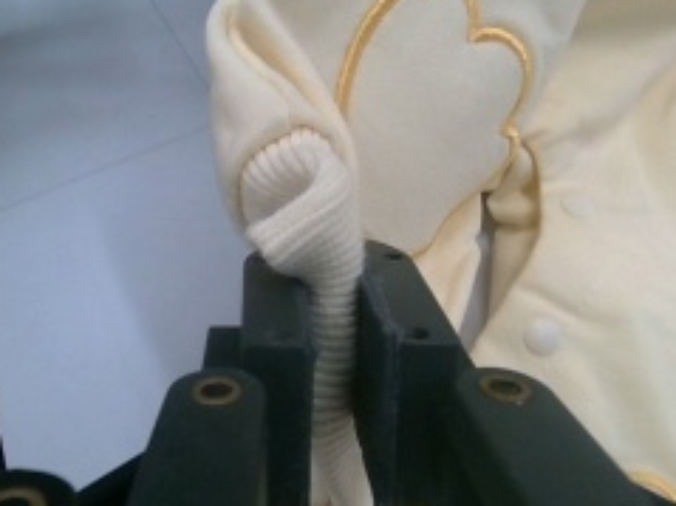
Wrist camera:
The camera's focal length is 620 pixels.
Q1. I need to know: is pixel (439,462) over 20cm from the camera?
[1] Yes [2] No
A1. [2]

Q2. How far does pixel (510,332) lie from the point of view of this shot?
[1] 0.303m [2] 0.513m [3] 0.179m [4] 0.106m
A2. [3]

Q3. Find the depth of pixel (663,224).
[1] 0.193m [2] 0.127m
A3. [1]

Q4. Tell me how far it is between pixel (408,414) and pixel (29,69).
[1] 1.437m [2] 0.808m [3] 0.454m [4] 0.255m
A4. [4]

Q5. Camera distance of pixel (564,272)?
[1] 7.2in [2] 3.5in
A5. [1]

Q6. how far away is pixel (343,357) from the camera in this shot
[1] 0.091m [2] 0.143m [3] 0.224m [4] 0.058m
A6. [1]

